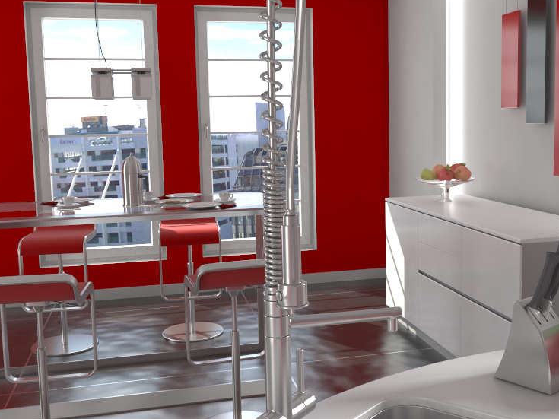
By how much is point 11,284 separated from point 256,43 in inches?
143

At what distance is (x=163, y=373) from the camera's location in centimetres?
398

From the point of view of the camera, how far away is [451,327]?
12.6ft

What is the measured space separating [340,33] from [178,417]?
366 cm

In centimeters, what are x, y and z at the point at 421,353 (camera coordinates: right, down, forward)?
(88, 89, 415)

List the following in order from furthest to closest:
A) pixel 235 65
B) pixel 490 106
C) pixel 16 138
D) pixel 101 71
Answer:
pixel 235 65
pixel 16 138
pixel 490 106
pixel 101 71

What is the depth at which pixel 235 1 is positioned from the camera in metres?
5.59

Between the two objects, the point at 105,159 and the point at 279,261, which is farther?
the point at 105,159

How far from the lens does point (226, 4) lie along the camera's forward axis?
5583 mm

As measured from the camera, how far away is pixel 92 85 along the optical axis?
3.49 metres

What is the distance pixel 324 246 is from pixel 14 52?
2978 millimetres

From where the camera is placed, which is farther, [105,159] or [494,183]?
[105,159]

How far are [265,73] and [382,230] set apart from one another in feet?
17.0

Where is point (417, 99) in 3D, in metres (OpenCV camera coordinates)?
(1.10, -0.88, 5.33)

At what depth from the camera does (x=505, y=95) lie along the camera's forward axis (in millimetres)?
4282

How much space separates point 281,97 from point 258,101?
21 centimetres

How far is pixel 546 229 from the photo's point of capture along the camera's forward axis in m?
3.31

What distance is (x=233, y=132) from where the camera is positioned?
5.84 m

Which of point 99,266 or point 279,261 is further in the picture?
point 99,266

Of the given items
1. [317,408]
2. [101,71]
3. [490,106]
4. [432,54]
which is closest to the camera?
[317,408]

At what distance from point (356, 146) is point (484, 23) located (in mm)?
1701

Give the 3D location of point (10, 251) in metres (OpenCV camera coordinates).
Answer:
(-2.13, 0.33, 5.50)

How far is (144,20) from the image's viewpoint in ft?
18.3
